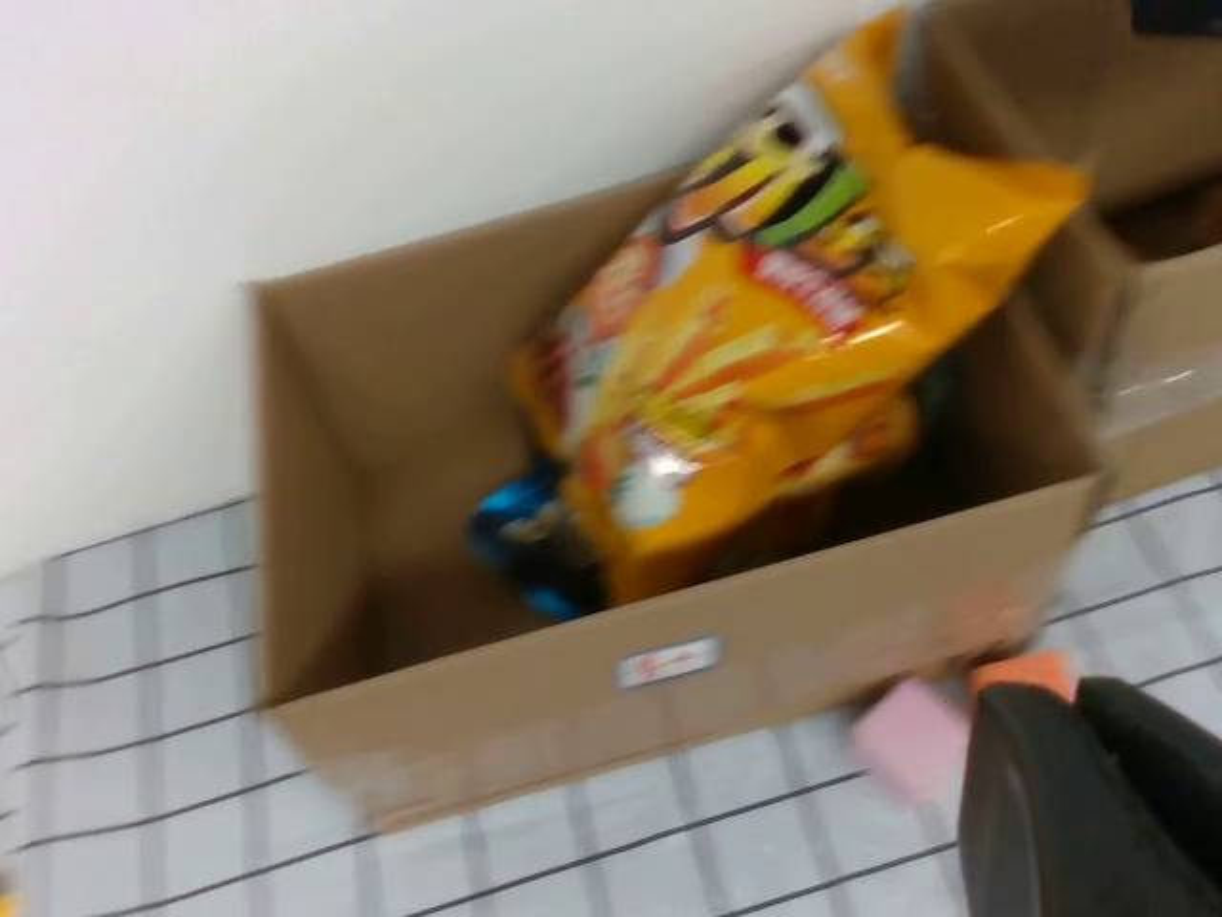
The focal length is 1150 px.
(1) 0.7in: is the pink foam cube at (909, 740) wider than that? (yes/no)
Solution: Yes
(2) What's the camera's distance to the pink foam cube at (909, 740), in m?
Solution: 0.483m
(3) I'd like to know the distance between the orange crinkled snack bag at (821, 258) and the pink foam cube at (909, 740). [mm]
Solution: 202mm
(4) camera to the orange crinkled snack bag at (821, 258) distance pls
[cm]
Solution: 45.1cm
